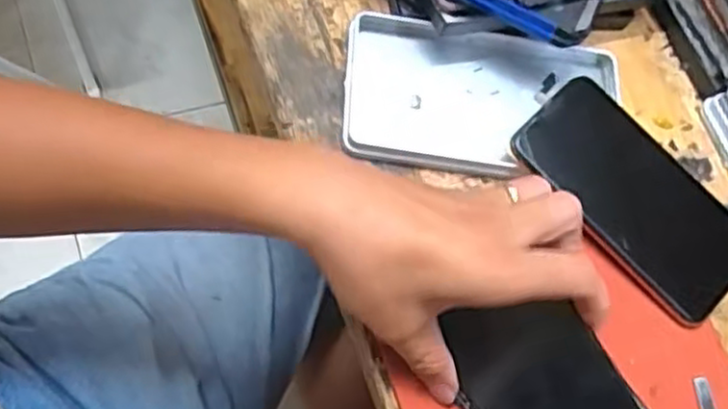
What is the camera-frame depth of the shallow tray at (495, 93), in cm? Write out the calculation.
Edges: (346, 53), (618, 96)
Actual span across the view: about 17.9 cm
Apparent span = sqrt((618 - 346)^2 + (96 - 53)^2) = 275 px
Focal length: about 710 px
Depth = focal length * actual span / apparent span = 710 * 17.9 / 275 = 46.2 cm
